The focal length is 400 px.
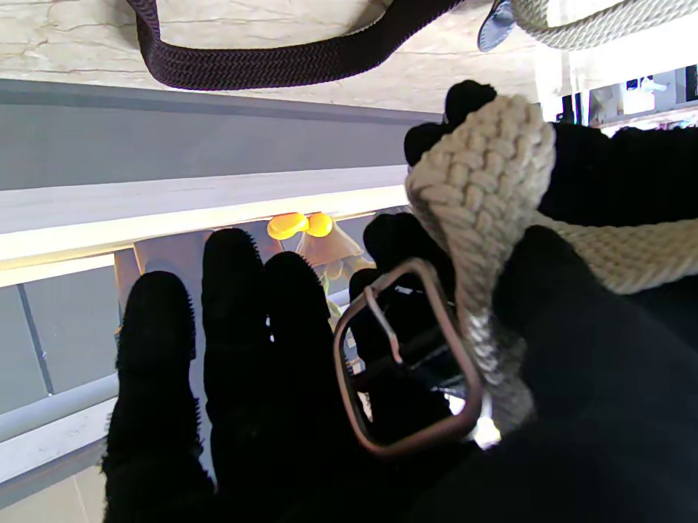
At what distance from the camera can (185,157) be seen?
1.270ft

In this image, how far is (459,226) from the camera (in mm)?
91

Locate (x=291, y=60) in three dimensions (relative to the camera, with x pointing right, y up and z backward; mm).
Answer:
(-47, 163, -321)

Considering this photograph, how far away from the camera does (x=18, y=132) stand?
297 mm

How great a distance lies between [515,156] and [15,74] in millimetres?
368

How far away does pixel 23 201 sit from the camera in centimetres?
29.3

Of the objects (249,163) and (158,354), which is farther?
(249,163)

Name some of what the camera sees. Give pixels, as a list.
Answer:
- dangling buckle (408,356)

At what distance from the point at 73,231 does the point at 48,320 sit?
0.234 feet

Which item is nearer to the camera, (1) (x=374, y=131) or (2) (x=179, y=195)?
(2) (x=179, y=195)

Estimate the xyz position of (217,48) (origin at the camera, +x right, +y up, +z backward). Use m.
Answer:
(-0.101, 0.163, -0.301)

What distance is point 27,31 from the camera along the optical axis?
234 millimetres

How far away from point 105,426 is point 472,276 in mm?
336

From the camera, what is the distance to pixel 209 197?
398mm

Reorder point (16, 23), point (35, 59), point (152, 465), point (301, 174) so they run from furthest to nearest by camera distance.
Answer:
point (301, 174) > point (35, 59) > point (16, 23) > point (152, 465)

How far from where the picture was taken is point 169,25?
10.06 inches

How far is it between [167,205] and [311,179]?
0.604 feet

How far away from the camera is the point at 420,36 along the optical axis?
0.350m
